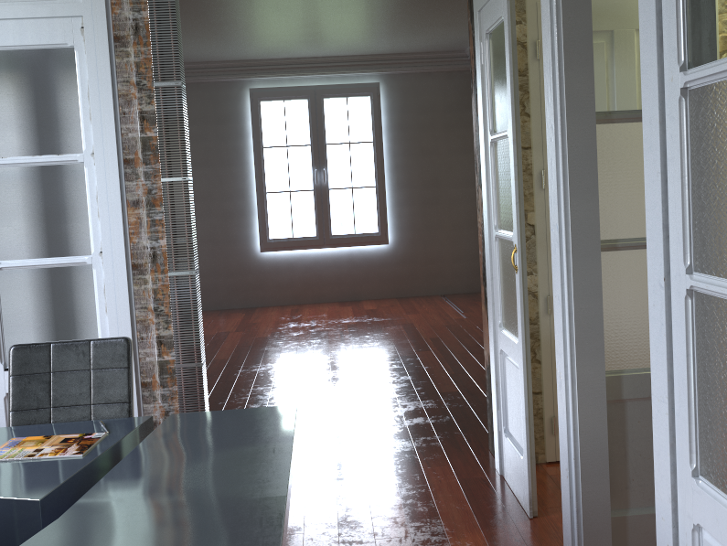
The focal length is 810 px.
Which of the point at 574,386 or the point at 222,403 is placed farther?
the point at 222,403

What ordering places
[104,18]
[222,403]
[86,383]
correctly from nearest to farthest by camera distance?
[86,383] → [104,18] → [222,403]

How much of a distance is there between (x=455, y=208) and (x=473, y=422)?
223 inches

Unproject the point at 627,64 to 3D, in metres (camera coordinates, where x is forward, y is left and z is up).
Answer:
(2.67, -0.89, 0.70)

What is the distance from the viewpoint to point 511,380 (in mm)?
3584

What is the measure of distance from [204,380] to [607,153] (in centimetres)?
194

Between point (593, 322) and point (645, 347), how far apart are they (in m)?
0.27

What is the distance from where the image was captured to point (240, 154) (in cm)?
992

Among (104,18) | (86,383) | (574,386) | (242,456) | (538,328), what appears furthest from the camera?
(538,328)

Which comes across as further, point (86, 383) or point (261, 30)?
point (261, 30)

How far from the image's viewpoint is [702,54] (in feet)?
5.29

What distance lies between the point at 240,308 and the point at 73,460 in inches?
302

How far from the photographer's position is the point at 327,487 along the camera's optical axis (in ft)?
12.7

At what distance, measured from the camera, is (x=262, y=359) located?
691 centimetres

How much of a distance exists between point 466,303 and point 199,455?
7195 mm

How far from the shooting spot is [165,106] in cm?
338

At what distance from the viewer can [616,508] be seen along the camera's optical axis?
111 inches

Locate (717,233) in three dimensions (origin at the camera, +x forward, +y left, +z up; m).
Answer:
(1.61, -0.71, 0.08)

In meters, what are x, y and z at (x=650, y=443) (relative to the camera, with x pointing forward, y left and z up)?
(2.81, -1.00, -0.59)

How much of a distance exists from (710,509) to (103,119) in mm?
2739

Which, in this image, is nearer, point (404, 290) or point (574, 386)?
point (574, 386)

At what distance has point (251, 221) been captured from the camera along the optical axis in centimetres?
1000

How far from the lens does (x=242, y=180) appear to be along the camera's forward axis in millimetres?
9944
